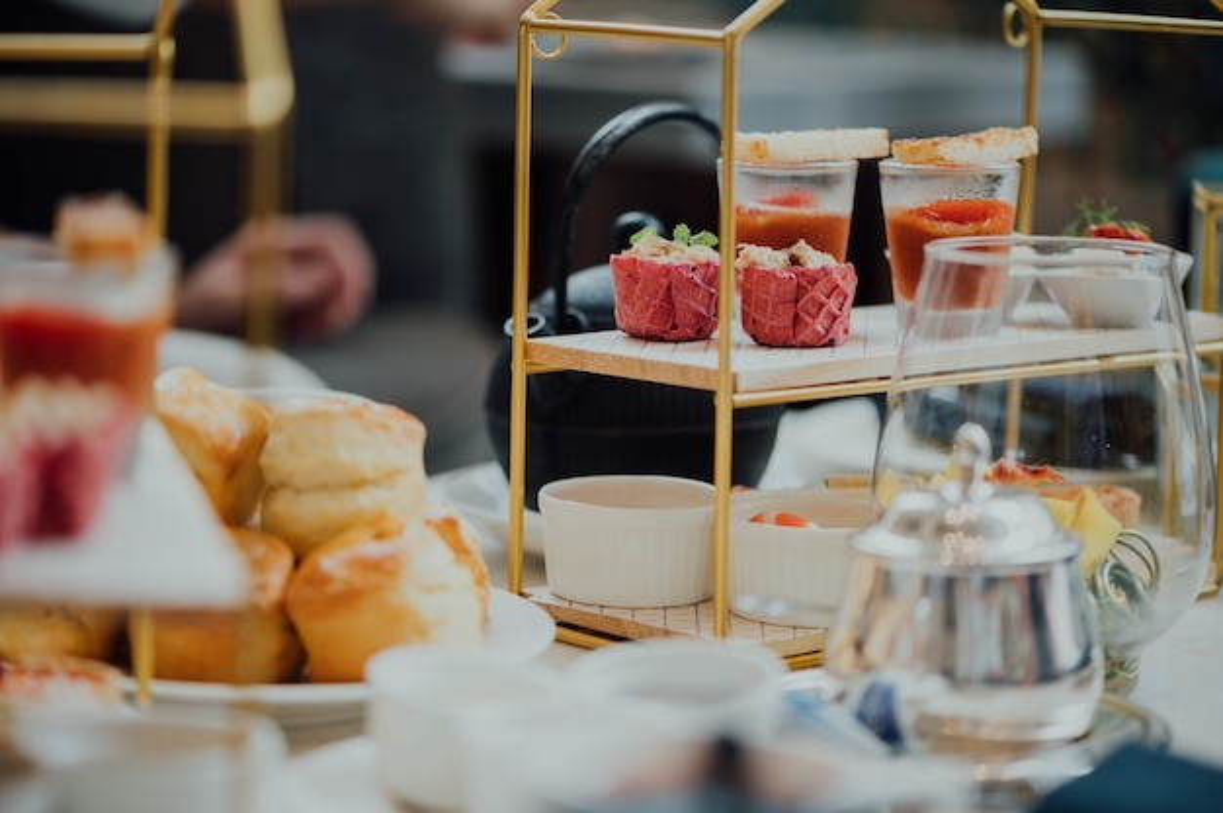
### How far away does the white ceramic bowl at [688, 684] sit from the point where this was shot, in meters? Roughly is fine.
0.92

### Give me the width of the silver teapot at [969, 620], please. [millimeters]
92

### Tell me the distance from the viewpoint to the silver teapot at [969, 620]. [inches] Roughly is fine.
37

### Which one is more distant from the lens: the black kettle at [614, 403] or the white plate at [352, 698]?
black kettle

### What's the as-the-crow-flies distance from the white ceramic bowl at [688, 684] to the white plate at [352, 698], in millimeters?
159

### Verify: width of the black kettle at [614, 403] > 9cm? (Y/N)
Y

